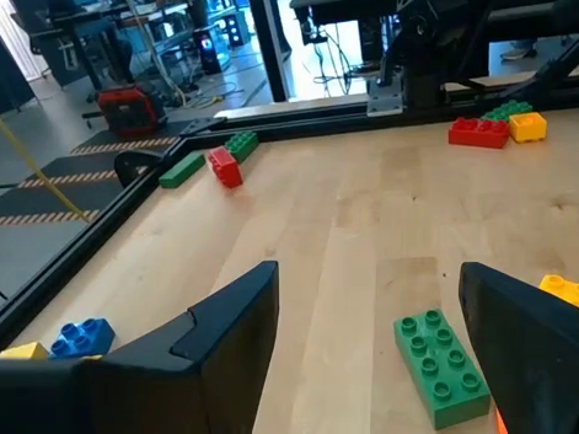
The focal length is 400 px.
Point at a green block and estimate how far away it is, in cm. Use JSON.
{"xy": [451, 386], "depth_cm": 21.1}
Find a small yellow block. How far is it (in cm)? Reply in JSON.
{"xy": [578, 293], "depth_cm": 24.5}
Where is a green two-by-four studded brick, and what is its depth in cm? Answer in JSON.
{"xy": [241, 144], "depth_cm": 55.9}
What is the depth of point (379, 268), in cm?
32.7
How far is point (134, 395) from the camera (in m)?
0.044
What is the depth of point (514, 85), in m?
0.565
